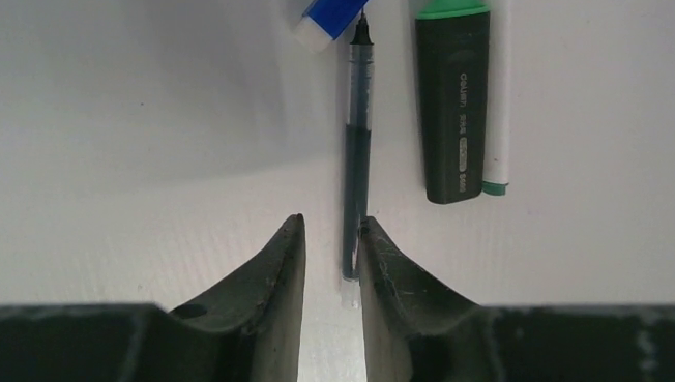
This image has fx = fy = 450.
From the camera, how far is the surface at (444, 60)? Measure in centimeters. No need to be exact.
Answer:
16 cm
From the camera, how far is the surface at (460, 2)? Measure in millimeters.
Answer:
151 mm
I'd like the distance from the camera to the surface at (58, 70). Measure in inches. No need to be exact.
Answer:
6 in
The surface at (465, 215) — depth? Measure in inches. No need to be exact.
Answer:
8 in
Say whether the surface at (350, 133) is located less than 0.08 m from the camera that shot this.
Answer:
No
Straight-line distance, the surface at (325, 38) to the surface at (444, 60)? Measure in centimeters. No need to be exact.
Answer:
4 cm
